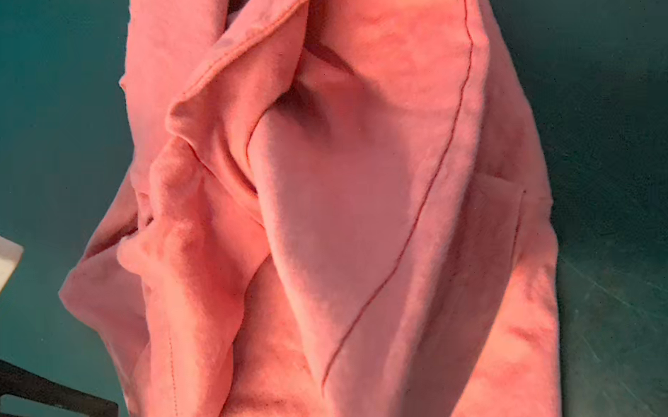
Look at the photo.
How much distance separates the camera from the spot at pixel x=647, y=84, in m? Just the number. 0.183
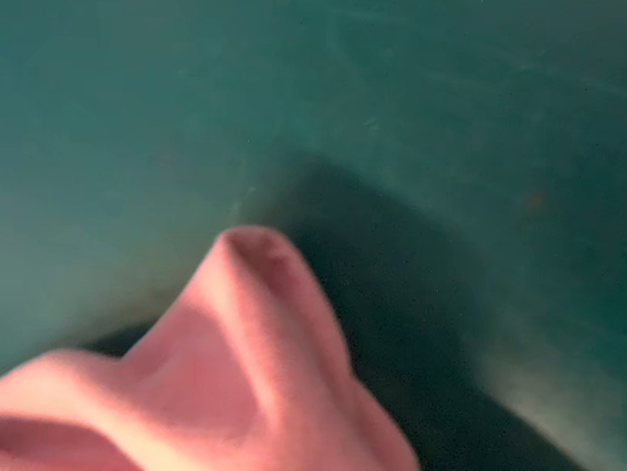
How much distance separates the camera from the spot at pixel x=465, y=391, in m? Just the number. 0.114
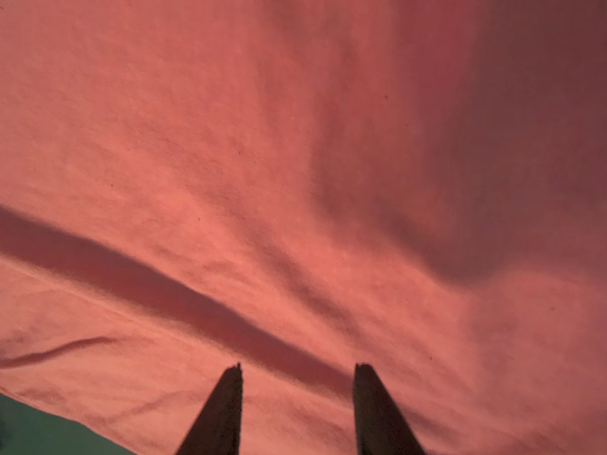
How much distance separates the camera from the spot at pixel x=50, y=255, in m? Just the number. 0.149
